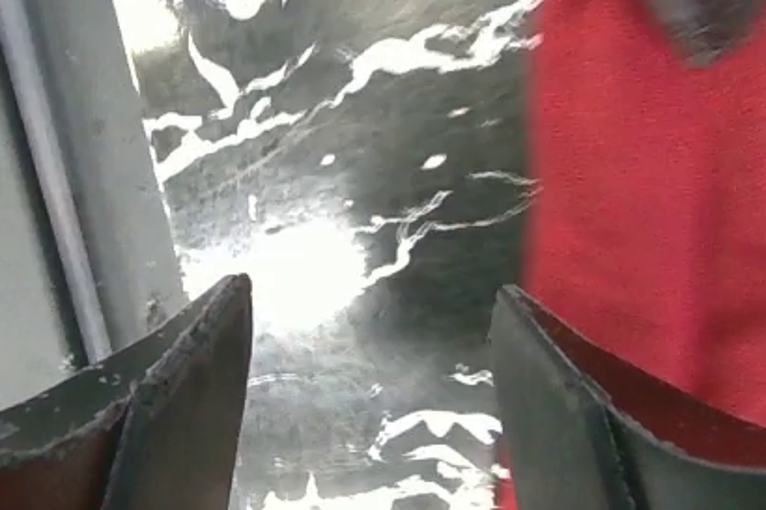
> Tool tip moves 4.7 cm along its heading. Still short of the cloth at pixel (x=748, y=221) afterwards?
no
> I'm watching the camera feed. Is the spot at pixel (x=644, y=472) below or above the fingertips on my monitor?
below
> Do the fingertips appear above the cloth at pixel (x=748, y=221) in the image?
no
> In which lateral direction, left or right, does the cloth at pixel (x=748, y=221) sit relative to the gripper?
right
